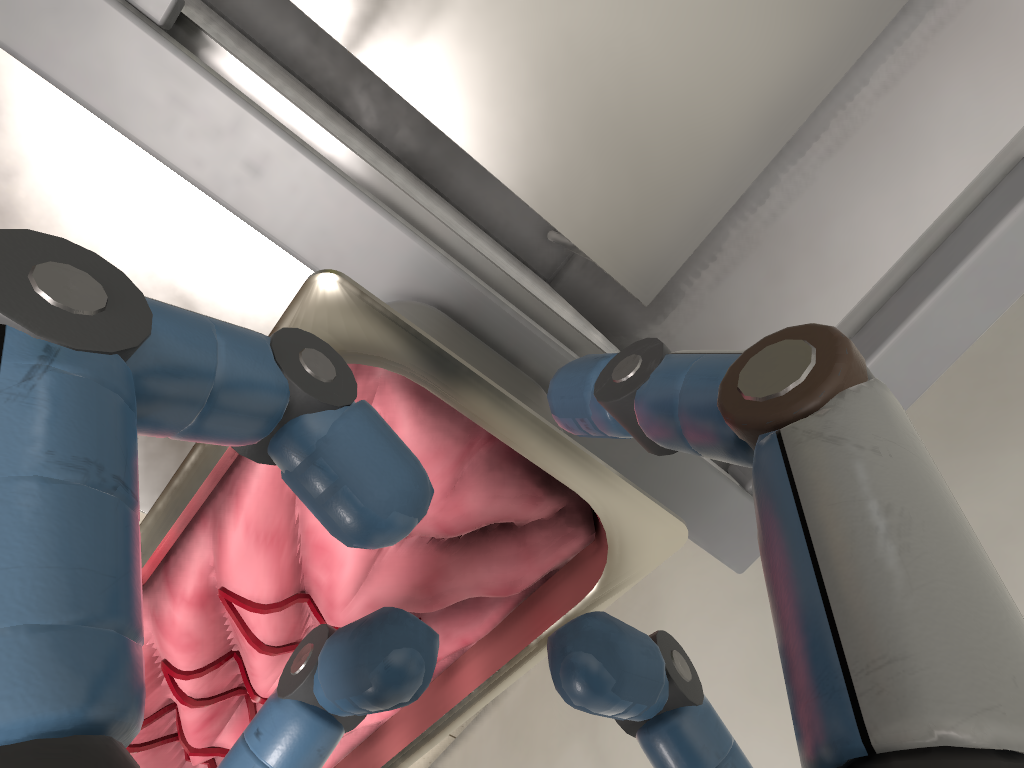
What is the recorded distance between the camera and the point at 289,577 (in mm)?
239

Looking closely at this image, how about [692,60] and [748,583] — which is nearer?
[692,60]

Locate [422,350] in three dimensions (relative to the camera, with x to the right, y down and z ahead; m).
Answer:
(-0.028, -0.011, 0.182)

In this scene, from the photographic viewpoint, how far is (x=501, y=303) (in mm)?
310

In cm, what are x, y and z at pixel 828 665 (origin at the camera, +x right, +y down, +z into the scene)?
(3.1, 2.7, 5.6)

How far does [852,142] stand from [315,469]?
545 mm

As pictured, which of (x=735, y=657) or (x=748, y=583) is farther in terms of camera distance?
(x=748, y=583)

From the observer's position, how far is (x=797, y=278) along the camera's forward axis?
0.43 metres

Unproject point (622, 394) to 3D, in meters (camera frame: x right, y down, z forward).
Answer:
(0.024, 0.002, 0.123)

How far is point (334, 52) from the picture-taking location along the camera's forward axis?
2.866 feet

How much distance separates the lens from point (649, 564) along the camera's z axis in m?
0.22

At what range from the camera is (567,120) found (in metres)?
0.49

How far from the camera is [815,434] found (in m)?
0.08

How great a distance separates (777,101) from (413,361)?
477 millimetres

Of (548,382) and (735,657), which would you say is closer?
(548,382)

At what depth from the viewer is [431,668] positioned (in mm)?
134

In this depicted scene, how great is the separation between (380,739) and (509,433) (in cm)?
20.6

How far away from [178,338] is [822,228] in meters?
0.48

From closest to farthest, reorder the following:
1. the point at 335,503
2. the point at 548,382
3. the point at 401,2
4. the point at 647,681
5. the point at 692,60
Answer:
the point at 335,503 → the point at 647,681 → the point at 548,382 → the point at 401,2 → the point at 692,60

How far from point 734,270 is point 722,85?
6.18 inches

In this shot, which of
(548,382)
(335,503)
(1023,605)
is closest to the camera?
(335,503)

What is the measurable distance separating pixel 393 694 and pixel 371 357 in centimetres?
9.7

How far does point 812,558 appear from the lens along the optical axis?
64mm
